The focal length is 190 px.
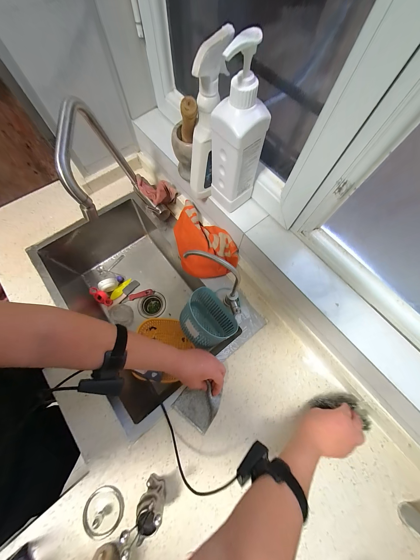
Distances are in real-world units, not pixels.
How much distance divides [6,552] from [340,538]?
66.7 centimetres

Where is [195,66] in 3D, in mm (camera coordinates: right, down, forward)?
(-21, -297, 265)

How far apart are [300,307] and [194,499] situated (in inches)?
19.62

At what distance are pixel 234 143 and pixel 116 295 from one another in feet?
2.222

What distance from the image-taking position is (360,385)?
44.8 cm

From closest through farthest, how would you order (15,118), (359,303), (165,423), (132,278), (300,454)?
(300,454) < (359,303) < (165,423) < (15,118) < (132,278)

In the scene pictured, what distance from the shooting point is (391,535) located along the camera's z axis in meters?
0.397

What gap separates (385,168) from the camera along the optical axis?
291 millimetres

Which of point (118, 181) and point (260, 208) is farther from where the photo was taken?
point (118, 181)

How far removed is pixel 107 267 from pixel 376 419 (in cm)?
98.0

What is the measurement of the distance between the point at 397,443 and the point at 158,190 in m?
0.873

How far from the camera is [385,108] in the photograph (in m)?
0.228

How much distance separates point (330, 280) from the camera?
435 millimetres

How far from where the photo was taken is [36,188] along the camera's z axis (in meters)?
0.646

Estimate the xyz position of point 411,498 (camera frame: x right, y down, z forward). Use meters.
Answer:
(0.441, 0.478, 0.416)

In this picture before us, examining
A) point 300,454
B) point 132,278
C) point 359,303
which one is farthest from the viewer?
point 132,278

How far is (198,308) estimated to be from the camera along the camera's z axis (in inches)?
24.44

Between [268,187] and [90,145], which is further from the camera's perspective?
[90,145]

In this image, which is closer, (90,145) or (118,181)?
(90,145)

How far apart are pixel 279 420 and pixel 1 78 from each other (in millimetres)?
1052

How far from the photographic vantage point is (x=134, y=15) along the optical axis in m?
0.396

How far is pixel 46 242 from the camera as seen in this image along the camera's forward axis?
61.2cm

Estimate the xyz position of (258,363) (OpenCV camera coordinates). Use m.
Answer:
(0.131, 0.224, 0.510)
